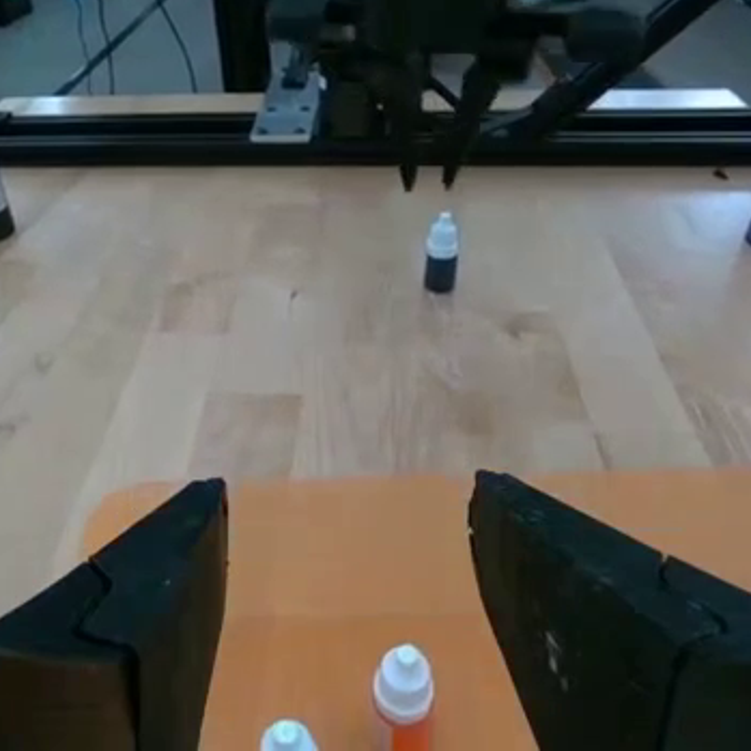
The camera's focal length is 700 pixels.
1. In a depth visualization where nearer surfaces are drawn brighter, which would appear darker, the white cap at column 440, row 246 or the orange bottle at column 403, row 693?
the white cap
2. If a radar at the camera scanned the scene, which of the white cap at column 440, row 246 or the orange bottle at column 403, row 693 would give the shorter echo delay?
the orange bottle
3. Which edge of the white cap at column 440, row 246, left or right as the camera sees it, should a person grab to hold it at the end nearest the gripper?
left
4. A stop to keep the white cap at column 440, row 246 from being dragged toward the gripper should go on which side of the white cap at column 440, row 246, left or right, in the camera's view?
left
